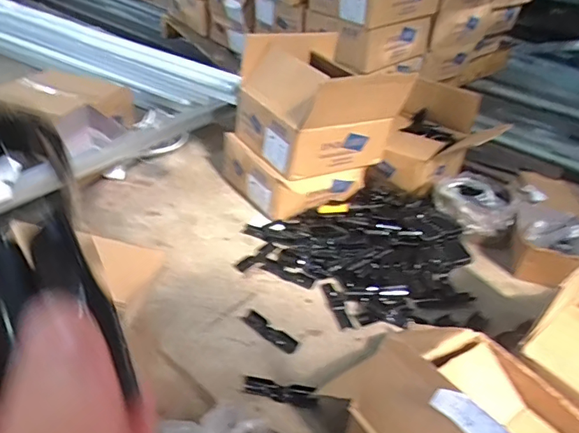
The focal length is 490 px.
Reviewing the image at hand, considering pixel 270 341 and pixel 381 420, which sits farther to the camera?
pixel 270 341

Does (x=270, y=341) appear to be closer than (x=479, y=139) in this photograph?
Yes

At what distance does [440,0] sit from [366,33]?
1.012 ft

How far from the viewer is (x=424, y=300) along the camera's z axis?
1012mm

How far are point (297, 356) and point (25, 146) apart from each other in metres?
0.877

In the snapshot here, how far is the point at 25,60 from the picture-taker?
6.291 feet

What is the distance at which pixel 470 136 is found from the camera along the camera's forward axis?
1427 mm

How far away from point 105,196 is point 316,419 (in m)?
0.774

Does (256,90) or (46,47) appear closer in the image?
(256,90)

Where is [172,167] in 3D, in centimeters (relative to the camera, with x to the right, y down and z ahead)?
(-33.9, -14.1, 141.0)

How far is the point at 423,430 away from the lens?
0.577 metres

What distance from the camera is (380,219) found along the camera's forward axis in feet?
3.820

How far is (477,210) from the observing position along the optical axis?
1187 millimetres

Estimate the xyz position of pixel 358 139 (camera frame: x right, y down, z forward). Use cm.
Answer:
(16.8, -19.0, 119.6)

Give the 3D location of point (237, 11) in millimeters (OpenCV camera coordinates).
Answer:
(-185, -731, 1738)

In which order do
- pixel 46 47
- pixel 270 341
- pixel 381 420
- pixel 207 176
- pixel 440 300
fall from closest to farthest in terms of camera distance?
pixel 381 420 < pixel 270 341 < pixel 440 300 < pixel 207 176 < pixel 46 47

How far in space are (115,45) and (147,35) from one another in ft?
2.132

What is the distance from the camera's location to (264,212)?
4.060ft

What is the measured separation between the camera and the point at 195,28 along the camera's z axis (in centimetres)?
196.6

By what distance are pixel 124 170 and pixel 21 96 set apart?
14.46 inches

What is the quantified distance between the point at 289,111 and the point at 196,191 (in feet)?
1.216

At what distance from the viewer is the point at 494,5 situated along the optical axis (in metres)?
1.675

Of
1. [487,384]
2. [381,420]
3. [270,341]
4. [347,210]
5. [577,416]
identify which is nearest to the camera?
[381,420]
